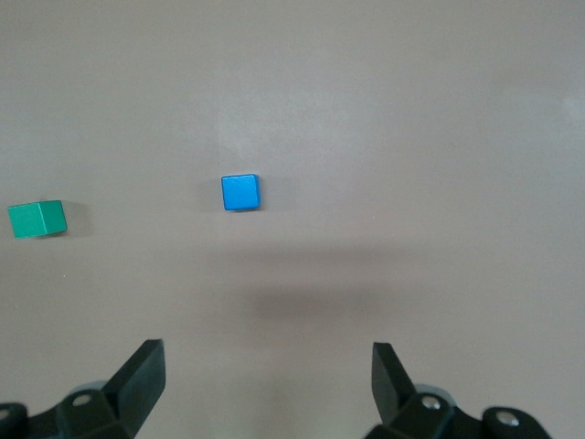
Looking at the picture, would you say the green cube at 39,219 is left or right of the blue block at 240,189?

Left

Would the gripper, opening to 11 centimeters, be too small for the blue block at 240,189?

Nope

